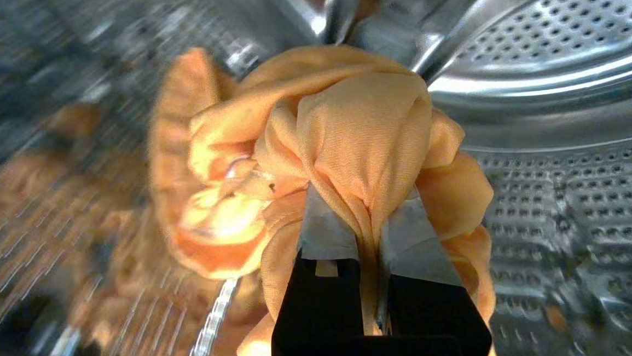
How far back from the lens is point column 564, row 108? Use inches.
14.1 in

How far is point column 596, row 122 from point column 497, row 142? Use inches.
3.7 in

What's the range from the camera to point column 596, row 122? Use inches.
13.6 in

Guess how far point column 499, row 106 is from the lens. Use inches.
15.3 in

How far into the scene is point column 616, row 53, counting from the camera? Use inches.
13.0 in

